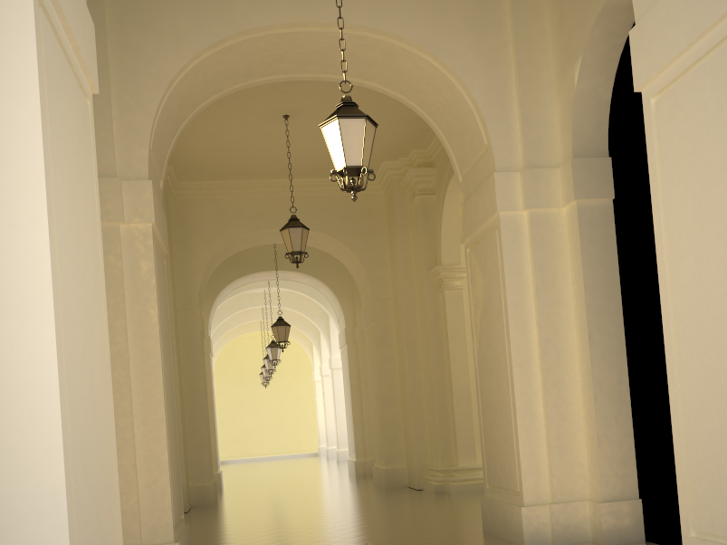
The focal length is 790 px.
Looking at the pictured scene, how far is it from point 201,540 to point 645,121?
8036 mm

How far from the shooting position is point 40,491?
3274mm

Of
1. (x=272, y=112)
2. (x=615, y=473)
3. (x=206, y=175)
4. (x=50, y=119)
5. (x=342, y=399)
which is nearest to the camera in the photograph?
(x=50, y=119)

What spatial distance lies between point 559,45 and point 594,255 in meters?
2.26

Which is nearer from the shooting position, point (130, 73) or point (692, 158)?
point (692, 158)

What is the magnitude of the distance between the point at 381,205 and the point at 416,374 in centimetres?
388

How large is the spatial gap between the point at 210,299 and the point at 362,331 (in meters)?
4.07

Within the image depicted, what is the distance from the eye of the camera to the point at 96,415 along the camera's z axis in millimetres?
4147

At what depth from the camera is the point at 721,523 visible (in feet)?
15.2

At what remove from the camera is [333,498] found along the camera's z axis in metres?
15.1

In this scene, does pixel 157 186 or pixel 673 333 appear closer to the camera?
pixel 673 333

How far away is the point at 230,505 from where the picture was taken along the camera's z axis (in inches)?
603

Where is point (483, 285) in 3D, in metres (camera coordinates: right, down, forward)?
(1.40, 0.15, 9.25)

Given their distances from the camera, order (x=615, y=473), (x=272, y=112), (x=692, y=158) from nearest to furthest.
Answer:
1. (x=692, y=158)
2. (x=615, y=473)
3. (x=272, y=112)

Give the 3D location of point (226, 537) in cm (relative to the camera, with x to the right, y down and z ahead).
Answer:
(-191, 365, 1066)

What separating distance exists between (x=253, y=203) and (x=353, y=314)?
18.0ft

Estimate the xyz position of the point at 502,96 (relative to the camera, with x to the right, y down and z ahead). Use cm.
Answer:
(150, -187, 891)

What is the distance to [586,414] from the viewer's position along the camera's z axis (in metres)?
8.17

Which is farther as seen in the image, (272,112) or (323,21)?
(272,112)

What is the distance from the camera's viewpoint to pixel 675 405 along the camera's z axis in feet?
17.0

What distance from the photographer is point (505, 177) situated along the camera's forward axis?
8.70 meters

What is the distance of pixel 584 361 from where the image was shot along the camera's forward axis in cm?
821

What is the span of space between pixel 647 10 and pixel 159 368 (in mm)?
5234
